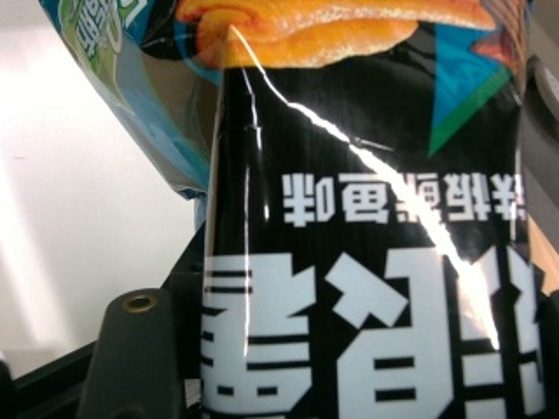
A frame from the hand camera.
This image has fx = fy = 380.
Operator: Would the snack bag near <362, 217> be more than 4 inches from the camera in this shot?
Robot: no
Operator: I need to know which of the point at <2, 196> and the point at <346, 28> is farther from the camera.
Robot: the point at <2, 196>
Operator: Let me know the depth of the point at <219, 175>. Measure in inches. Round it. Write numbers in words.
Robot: three inches
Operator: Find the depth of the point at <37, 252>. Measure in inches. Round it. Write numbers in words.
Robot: ten inches
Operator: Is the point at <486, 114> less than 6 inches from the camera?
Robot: yes
